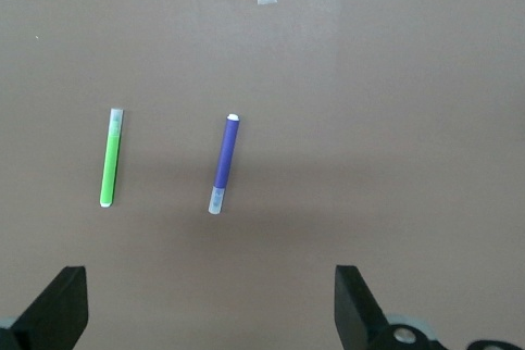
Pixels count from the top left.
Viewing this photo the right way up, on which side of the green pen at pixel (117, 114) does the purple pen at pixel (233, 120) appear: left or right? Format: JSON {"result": "right"}
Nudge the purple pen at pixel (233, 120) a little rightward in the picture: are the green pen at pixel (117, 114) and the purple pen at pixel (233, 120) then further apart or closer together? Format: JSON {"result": "further apart"}
